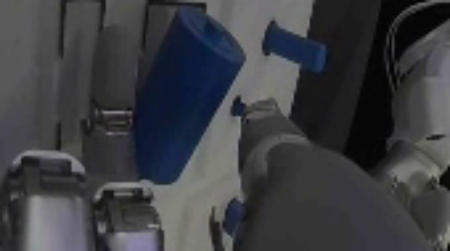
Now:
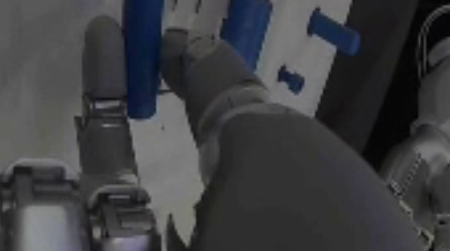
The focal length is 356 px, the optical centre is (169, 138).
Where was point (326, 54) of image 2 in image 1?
[289, 75]
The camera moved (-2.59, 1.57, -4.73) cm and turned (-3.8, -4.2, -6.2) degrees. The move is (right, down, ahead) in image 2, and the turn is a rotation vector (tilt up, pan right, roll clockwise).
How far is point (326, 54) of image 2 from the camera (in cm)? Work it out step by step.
In image 1: (289, 75)
Lens distortion: too large to triangulate
Estimated depth ≈ 34.7 cm
